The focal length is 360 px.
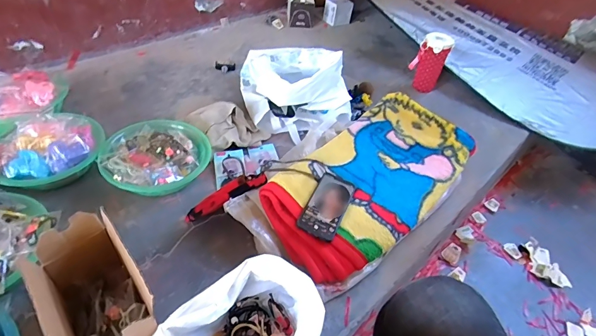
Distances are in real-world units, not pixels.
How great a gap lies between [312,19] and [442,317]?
5.084 feet

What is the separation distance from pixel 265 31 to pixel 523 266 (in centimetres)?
131.7

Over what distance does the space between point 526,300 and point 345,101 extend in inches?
29.40

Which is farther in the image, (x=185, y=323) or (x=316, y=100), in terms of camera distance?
(x=316, y=100)

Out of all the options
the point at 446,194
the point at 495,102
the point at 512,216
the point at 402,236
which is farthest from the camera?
the point at 495,102

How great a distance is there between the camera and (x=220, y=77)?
1.271m

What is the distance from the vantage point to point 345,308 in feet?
2.292

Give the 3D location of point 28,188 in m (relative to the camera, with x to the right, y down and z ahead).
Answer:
(-0.569, 0.043, 0.766)

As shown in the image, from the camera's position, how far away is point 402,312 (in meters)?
0.433

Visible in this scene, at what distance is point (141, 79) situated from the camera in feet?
3.895

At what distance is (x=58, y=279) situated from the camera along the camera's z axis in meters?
0.593

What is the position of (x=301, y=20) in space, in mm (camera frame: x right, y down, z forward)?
(16, -671, 1654)

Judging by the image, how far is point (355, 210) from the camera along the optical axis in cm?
76.9

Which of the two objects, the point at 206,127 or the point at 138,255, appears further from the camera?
the point at 206,127

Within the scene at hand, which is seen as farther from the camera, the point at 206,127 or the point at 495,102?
the point at 495,102

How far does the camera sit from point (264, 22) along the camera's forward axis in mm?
1648

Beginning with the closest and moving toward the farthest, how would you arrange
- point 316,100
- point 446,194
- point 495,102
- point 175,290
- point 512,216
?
point 175,290, point 446,194, point 316,100, point 512,216, point 495,102

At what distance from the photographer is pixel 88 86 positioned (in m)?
1.119

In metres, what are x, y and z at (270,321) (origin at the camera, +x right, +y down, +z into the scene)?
(-0.048, 0.270, 0.638)

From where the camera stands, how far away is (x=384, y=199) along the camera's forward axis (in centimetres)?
80.6

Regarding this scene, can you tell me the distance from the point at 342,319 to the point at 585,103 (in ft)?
4.219

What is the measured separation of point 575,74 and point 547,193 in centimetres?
52.2

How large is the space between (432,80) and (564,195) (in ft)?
2.088
